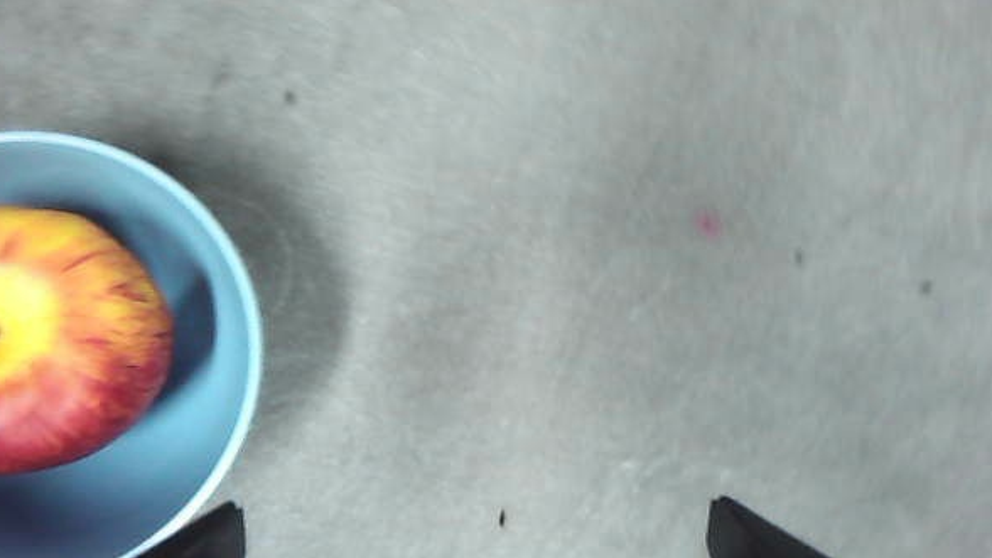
The blue bowl at (22, 536): lateral and vertical shift needed to align the TCP? [centimeters]
=> 12.5 cm left, then 5.4 cm down
Looking at the image, is the apple at (49, 322) situated on the gripper's left or right?
=> left
Homework: in the wrist camera image, how far above or below the gripper axis is the apple at (49, 322)? [centimeters]
=> 0.8 cm up
